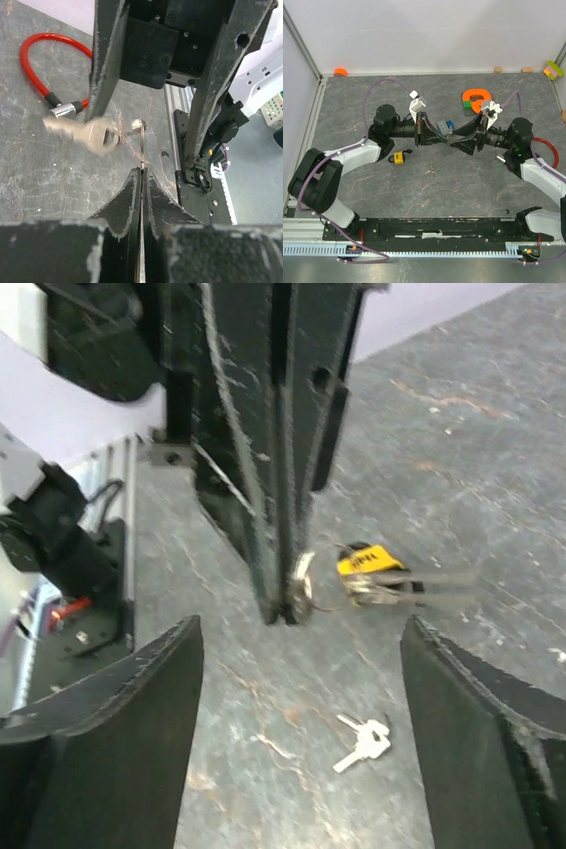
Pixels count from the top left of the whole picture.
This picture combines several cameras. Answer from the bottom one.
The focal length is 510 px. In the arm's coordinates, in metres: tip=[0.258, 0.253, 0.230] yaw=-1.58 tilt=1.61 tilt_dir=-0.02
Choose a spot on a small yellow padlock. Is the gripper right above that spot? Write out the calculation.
Small yellow padlock: at (366, 560)
Going straight down, the gripper lands at: (413, 827)
Offset right in the image ≈ -0.008 m
Offset up in the image ≈ 0.201 m
Image right, in the arm's axes = (cos(yaw), sin(yaw)) = (cos(-1.58), sin(-1.58)) = (-0.009, -1.000)
Image up, in the arm's axes = (-sin(yaw), cos(yaw)) = (1.000, -0.009)
Move = offset right × image right + offset up × image up = -0.008 × (-0.009, -1.000) + 0.201 × (1.000, -0.009) = (0.201, 0.006) m
Target = tip + move = (0.258, 0.253) + (0.201, 0.006) = (0.459, 0.259) m
Length of the move = √(0.201² + 0.006²) = 0.201 m
Lined up (within 0.02 m)? 0.201 ≥ 0.02, so no
